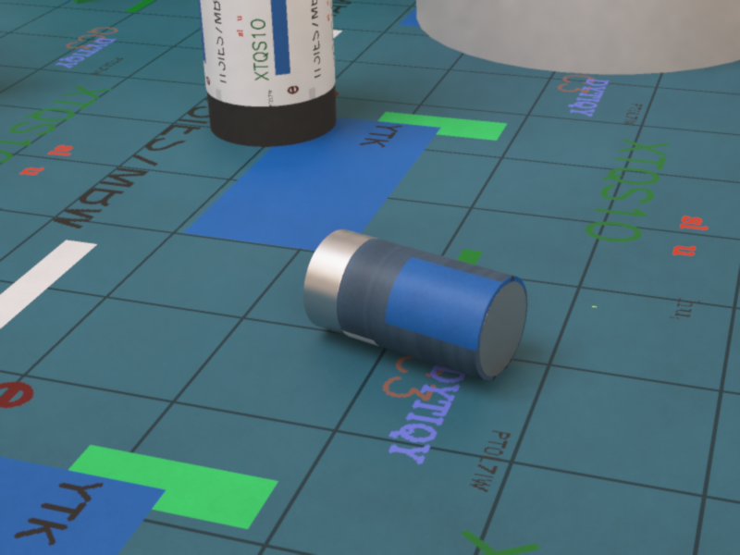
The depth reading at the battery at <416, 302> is 29.3 centimetres.
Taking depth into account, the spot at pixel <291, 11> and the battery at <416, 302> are 15.7 centimetres apart.
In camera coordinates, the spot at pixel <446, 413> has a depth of 28.8 centimetres.
